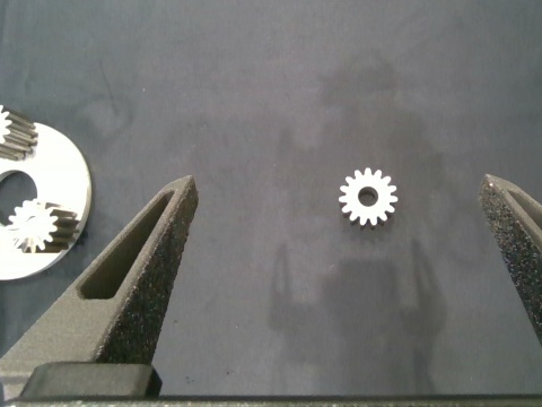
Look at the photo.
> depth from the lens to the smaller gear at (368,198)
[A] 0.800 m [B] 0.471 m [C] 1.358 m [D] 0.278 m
[D]
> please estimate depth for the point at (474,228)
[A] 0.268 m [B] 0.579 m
[A]
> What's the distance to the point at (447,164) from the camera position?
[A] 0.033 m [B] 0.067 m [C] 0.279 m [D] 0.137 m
[C]
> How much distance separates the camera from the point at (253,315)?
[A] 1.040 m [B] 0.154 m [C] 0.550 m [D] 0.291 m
[D]
